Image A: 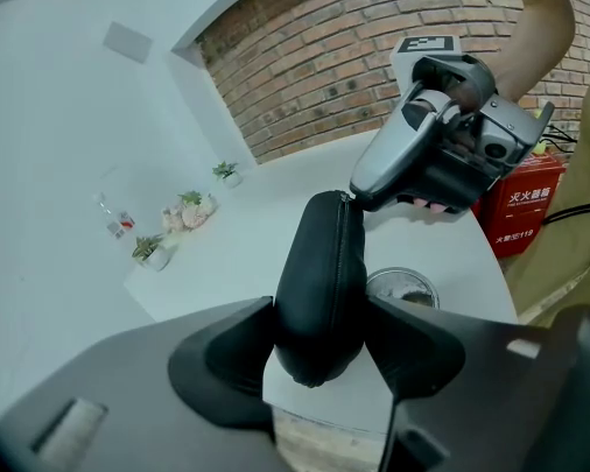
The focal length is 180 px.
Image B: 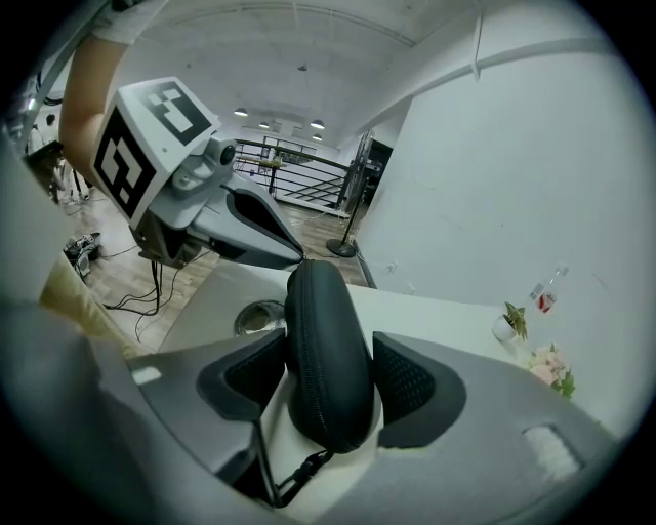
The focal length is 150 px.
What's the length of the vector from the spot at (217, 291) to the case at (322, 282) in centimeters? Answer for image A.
18.2

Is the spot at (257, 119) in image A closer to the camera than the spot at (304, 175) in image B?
Yes

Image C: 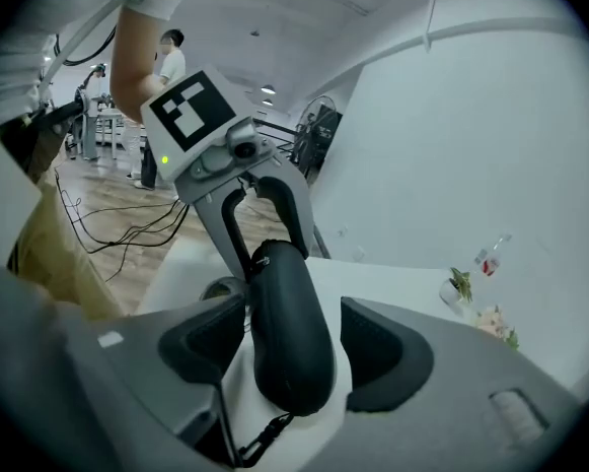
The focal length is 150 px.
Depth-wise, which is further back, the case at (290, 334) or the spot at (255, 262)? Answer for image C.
spot at (255, 262)

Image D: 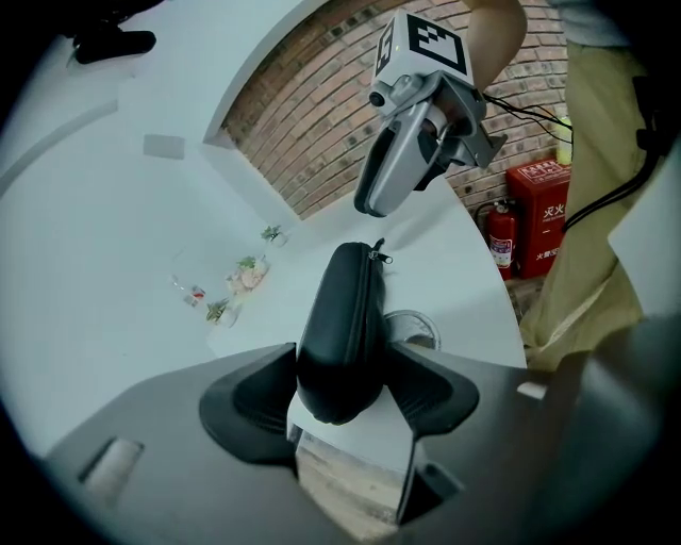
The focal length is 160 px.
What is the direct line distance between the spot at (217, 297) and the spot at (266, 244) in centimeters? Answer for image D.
35.7

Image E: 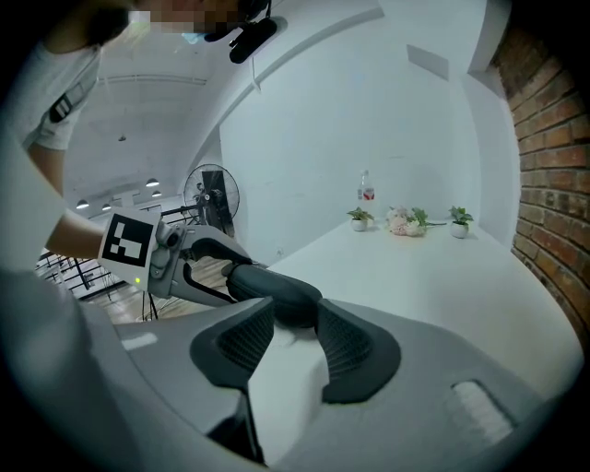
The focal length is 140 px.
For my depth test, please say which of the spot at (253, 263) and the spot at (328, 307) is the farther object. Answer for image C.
spot at (328, 307)

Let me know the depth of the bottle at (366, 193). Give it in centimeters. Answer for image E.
49.8

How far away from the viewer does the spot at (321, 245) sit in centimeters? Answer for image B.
200.1

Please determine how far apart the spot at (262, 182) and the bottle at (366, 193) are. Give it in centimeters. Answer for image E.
104.3

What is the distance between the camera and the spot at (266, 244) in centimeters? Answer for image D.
79.6

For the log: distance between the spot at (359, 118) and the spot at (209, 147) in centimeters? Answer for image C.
168.3

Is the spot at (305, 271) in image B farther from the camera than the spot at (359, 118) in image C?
No

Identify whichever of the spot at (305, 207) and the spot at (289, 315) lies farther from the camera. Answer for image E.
spot at (305, 207)

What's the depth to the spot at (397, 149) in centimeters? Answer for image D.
10.0

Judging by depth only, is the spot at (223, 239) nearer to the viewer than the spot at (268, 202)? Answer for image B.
Yes

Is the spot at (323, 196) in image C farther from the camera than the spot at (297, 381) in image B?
Yes

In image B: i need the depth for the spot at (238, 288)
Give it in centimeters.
16.8

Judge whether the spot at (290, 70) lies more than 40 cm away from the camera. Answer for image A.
Yes

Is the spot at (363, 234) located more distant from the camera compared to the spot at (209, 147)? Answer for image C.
Yes

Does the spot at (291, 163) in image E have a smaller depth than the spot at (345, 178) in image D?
No

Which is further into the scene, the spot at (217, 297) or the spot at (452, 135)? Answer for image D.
spot at (217, 297)

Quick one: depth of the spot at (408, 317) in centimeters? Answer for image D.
13.0

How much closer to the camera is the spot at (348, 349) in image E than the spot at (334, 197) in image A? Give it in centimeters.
7.1

